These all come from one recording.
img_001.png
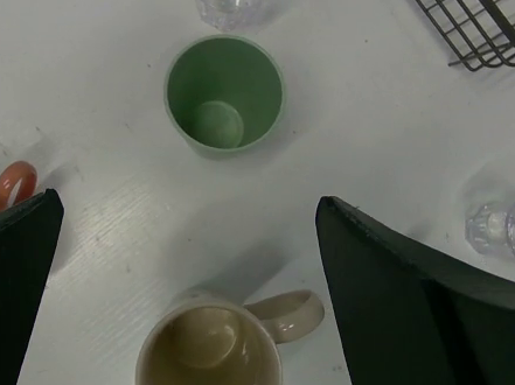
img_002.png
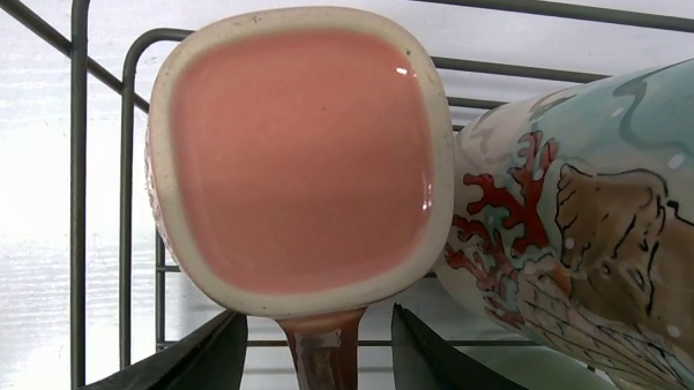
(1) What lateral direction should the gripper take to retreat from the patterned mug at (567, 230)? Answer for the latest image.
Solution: left
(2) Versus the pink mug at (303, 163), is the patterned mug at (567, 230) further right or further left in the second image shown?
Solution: right
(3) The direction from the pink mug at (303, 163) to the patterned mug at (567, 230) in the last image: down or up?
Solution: down
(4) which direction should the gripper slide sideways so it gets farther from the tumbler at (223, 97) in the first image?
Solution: left
